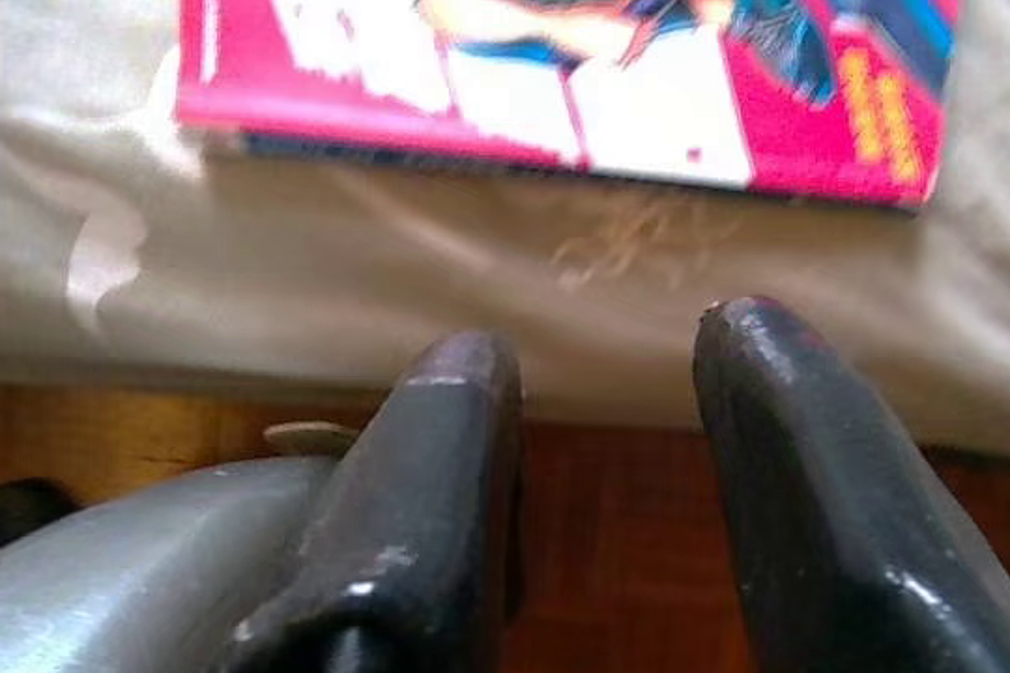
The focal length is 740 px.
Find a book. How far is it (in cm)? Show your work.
Position in the image: (775, 96)
Opposite edges: (178, 102), (941, 102)
Size in the image = 941 - 178 = 763 px
Real size ~ 23.2 cm
Distance = focal length * real size / size in the image = 740 * 23.2 / 763 = 22.5 cm
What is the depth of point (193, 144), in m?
0.23
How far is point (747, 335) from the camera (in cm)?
8.1
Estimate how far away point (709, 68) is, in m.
0.23
